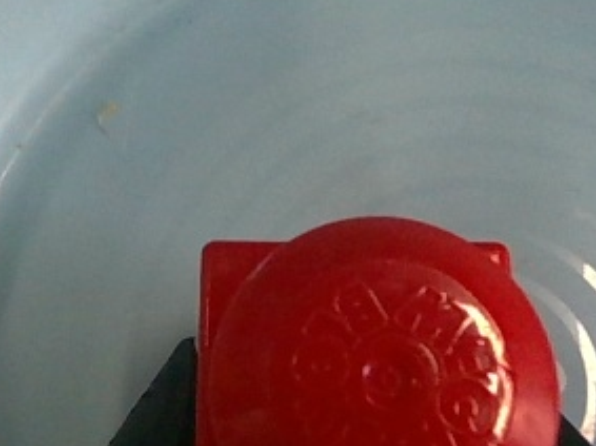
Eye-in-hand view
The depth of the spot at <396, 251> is 7.3 centimeters.
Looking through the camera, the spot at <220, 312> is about 8.1 centimeters away.
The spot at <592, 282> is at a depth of 12.7 centimeters.
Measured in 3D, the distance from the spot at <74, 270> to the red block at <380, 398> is 7.3 centimeters.
